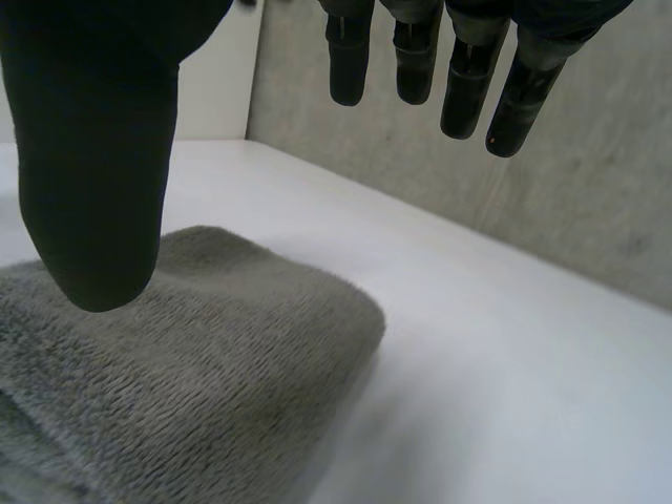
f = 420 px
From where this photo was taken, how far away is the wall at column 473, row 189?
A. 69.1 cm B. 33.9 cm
A. 69.1 cm
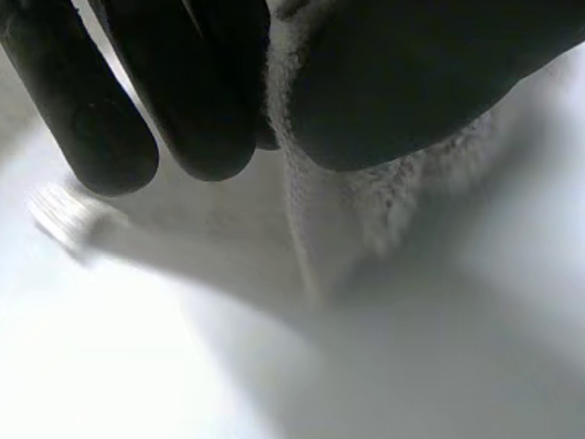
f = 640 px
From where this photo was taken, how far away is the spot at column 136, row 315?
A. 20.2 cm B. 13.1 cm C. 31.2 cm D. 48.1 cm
C. 31.2 cm
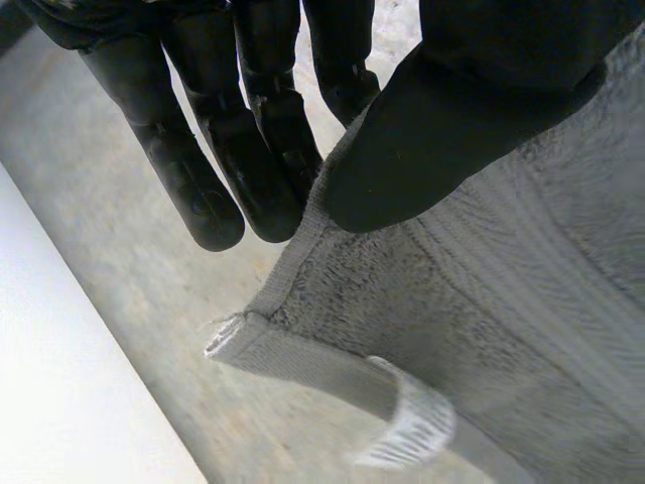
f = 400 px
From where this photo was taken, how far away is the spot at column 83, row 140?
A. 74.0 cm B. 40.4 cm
A. 74.0 cm
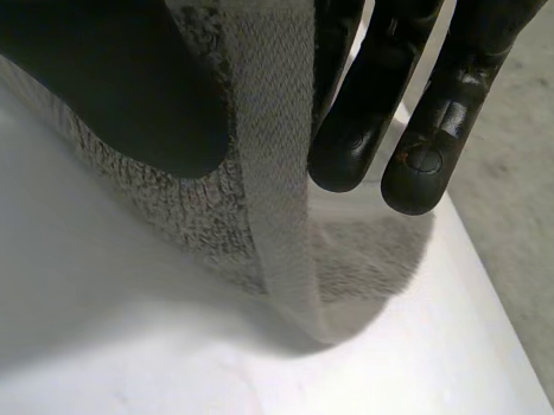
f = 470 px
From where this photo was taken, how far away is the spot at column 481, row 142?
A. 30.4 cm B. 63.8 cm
B. 63.8 cm
